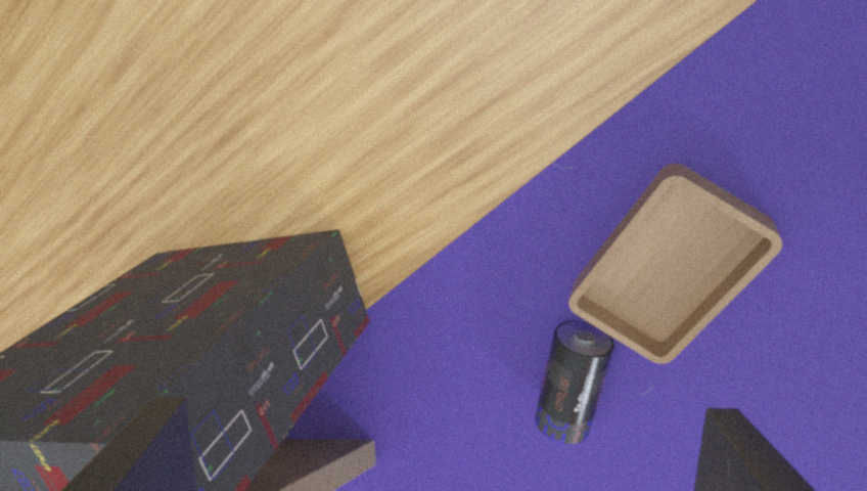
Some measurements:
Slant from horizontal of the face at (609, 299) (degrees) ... 0°
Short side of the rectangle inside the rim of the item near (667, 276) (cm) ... 4.3 centimetres
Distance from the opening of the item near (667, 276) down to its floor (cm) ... 1.2 centimetres
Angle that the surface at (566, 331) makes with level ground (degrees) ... 90°
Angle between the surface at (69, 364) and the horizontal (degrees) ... 90°
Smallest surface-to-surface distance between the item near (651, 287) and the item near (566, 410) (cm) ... 0.5 centimetres
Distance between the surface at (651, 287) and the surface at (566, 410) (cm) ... 6.5 centimetres
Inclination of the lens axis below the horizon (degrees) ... 58°
